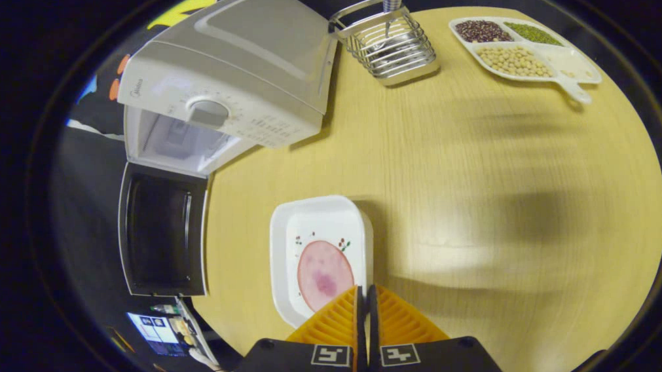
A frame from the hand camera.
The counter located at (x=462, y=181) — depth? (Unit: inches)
5.5 in.
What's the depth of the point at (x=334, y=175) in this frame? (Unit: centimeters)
22.1 cm.
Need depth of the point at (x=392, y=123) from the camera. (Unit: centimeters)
19.0 cm.
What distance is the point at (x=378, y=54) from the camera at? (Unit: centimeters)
16.7 cm.
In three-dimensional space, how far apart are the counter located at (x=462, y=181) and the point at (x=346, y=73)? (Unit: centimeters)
22.6 cm.
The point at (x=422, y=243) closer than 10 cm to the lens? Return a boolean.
False
